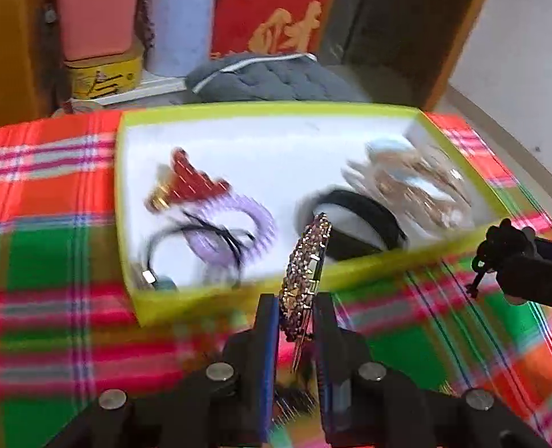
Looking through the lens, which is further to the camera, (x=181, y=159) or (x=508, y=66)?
(x=508, y=66)

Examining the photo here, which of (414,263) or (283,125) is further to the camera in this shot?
(283,125)

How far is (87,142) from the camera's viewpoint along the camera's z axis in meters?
0.251

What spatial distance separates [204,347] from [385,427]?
0.124 m

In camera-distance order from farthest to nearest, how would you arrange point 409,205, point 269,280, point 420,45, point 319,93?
1. point 420,45
2. point 319,93
3. point 409,205
4. point 269,280

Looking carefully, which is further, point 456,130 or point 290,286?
point 456,130

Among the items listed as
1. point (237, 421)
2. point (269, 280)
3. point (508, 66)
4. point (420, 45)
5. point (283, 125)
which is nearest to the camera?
point (237, 421)

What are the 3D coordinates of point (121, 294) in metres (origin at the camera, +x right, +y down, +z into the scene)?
(-0.085, 0.039, 0.178)

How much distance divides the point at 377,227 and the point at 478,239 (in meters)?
0.082

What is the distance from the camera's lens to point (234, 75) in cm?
80.7

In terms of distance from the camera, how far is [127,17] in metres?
0.669

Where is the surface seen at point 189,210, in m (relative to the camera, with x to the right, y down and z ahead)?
(-0.055, -0.008, 0.218)

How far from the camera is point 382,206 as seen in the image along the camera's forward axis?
236 millimetres

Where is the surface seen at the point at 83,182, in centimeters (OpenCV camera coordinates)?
(-13.8, -2.9, 22.4)

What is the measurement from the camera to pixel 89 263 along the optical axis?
0.186 m

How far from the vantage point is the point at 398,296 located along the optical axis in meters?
0.212

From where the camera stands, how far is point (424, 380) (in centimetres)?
17.4

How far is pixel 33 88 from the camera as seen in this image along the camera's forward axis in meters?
0.480

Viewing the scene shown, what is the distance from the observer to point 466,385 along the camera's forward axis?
174 millimetres

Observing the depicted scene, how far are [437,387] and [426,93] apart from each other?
3.986 feet

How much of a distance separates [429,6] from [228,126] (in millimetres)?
1932

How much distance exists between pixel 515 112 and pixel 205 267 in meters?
1.909

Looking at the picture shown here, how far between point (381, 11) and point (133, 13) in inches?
57.19
